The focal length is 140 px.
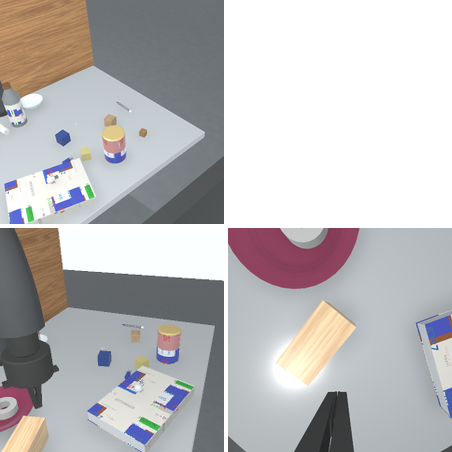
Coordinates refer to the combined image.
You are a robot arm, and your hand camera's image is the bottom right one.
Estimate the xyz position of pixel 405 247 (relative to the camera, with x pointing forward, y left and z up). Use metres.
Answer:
(0.198, -0.097, 0.137)

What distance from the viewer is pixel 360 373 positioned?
0.796 feet

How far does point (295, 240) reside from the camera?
0.19m

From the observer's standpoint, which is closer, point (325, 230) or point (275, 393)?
point (325, 230)

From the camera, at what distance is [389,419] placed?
257mm

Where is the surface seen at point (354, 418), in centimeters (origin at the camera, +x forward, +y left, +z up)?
(26.1, -2.7, -14.8)

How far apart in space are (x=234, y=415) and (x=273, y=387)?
3.87 inches

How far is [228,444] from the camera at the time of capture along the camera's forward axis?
150.1cm

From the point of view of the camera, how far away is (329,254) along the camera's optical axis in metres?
0.20

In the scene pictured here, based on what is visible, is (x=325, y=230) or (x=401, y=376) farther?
(x=401, y=376)

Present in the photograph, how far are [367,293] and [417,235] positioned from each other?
0.351 ft

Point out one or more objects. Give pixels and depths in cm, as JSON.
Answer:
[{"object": "block", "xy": [316, 342], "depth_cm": 17.5}]

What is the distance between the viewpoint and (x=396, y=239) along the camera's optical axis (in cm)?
19.8

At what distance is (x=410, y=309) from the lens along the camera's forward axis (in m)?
0.21

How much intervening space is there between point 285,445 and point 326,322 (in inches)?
10.66

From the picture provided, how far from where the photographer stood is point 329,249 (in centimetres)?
20.1

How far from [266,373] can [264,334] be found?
0.07 meters
